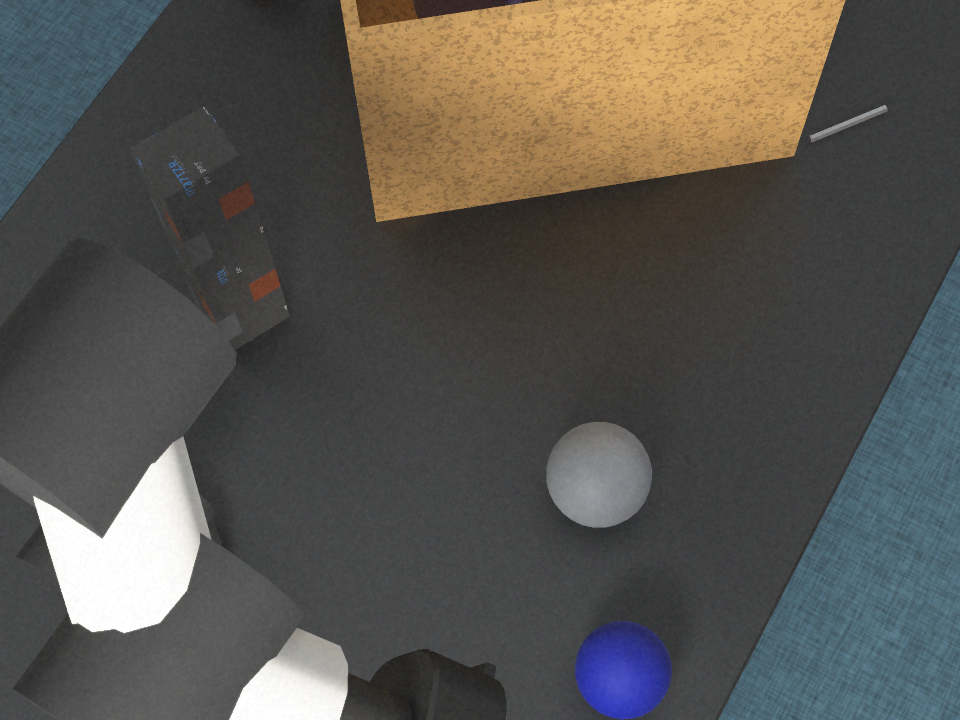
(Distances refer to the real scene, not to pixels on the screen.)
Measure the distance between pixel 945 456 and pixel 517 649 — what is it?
34.55 inches

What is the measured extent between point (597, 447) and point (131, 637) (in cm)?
43.1

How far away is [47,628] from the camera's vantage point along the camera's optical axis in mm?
1003

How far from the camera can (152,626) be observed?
0.600 metres

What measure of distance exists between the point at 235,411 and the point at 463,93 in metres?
0.263

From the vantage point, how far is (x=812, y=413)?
1.052 m

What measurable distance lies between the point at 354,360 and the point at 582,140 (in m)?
0.212

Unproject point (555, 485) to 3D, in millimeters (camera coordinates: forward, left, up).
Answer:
(986, -47, -78)

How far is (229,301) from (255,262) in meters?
0.037

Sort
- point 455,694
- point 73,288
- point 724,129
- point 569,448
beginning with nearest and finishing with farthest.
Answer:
point 73,288 < point 455,694 < point 569,448 < point 724,129

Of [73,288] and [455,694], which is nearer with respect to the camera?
[73,288]

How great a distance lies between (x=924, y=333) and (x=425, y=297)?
0.874 meters

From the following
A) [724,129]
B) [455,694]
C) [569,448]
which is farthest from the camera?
[724,129]

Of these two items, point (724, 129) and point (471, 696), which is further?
point (724, 129)

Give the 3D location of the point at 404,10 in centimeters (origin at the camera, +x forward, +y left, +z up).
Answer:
(117.7, 5.6, 25.9)

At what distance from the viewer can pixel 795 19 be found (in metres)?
0.966

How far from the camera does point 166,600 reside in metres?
0.601

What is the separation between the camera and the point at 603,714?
3.121ft

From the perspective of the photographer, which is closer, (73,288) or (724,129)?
(73,288)

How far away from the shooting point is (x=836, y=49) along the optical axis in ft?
3.810

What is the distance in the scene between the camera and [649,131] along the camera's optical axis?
3.480 ft

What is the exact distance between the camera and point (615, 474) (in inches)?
38.19

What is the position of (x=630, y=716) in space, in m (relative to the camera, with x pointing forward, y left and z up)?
(0.943, -0.089, -0.212)
